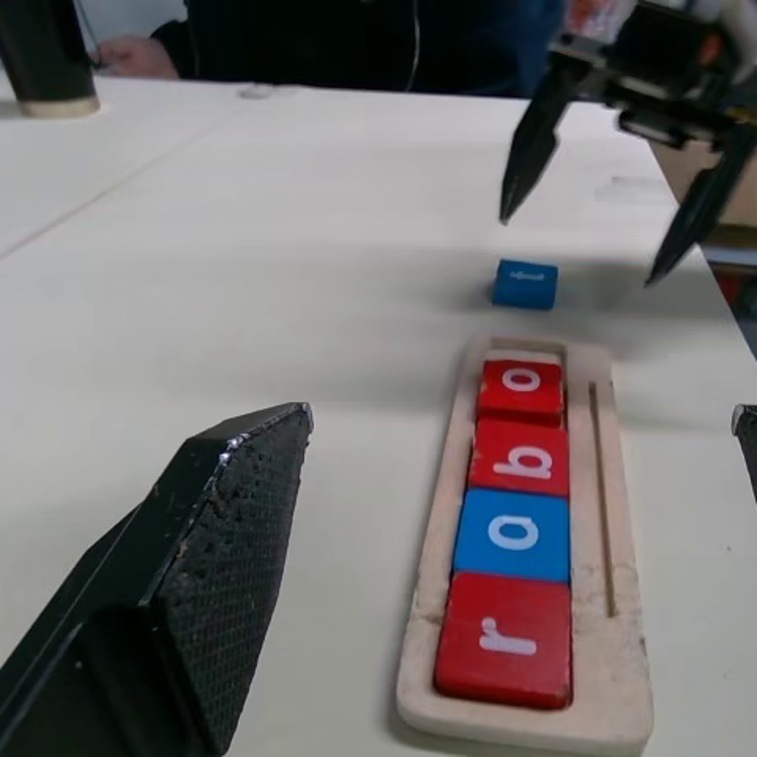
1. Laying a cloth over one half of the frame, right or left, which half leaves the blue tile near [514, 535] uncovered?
left
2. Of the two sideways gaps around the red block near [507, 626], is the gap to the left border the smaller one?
no
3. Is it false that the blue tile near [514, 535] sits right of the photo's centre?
no
